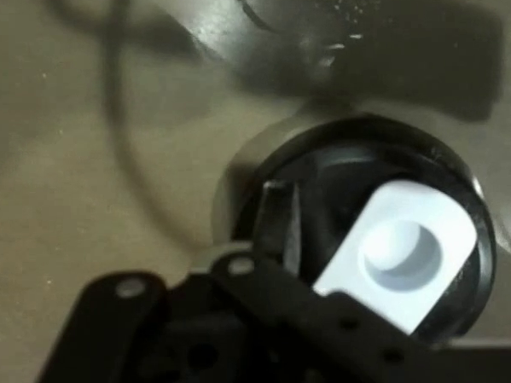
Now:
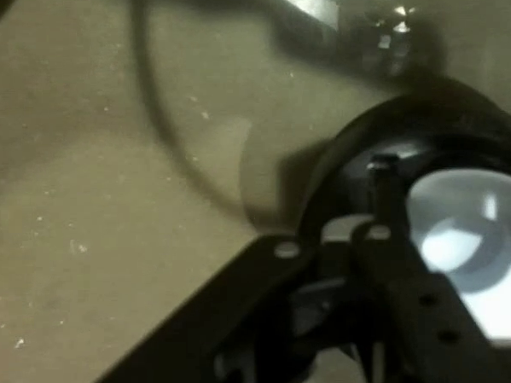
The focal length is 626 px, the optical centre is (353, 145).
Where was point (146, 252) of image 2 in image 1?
out of view
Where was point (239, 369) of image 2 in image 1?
on the gripper
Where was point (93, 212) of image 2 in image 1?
out of view
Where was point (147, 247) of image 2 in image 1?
out of view
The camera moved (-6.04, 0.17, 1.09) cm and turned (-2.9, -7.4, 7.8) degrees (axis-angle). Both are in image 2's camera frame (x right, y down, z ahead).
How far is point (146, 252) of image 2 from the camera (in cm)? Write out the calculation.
Same point in image 1: out of view, so can't triangulate
Depth ≈ 25.4 cm
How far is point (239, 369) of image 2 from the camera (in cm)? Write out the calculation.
Same point in image 1: it moves with the camera, so can't triangulate
Depth ≈ 9.8 cm
